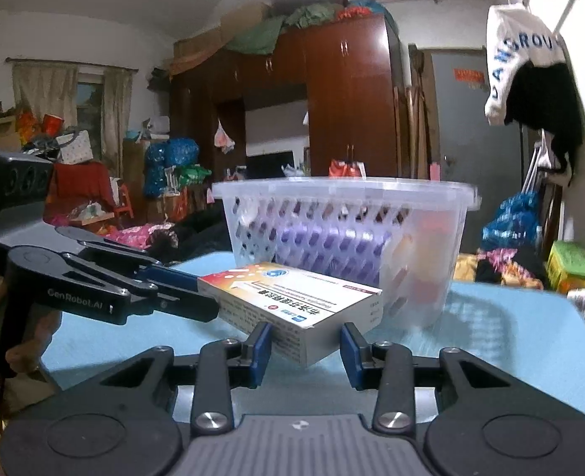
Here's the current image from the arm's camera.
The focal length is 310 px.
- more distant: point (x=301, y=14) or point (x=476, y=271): point (x=301, y=14)
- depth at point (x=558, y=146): 90.4 centimetres
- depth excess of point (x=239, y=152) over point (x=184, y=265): 301.3 centimetres
